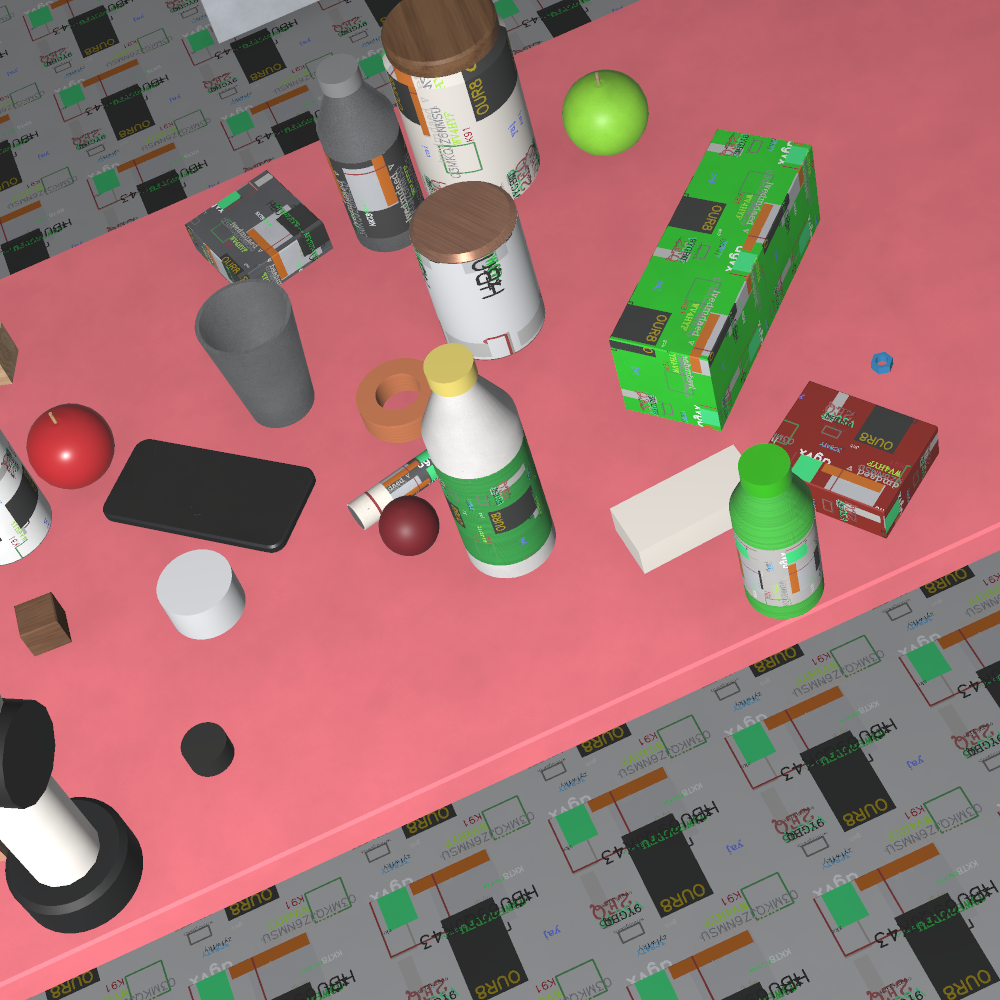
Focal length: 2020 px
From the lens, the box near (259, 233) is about 150 cm away.
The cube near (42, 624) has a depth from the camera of 133 cm.
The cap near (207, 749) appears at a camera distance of 126 cm.
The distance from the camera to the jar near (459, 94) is 140 cm.
